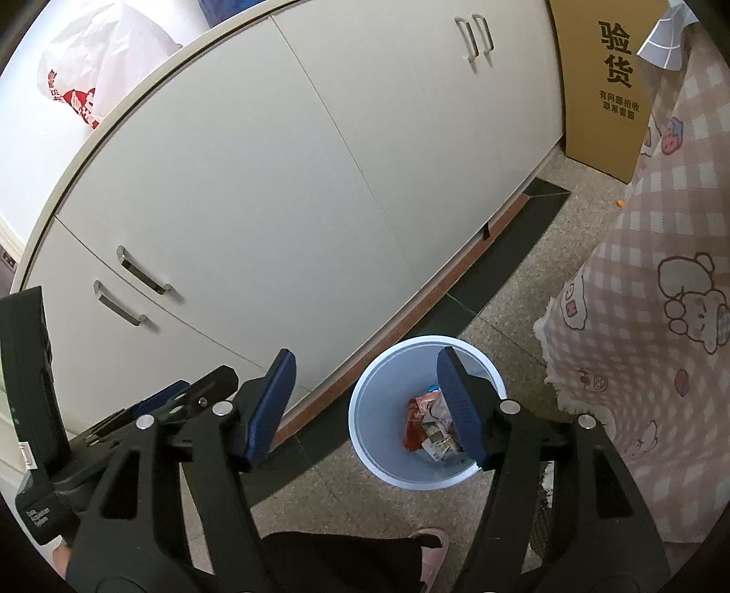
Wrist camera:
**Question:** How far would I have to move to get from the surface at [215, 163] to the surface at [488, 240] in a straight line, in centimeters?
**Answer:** 75.3 cm

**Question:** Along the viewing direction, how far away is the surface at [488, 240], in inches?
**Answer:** 31.3 in

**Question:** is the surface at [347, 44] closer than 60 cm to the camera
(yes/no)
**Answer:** Yes

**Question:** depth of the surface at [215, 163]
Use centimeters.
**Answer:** 29.7 cm

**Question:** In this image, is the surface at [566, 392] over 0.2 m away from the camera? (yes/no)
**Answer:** Yes

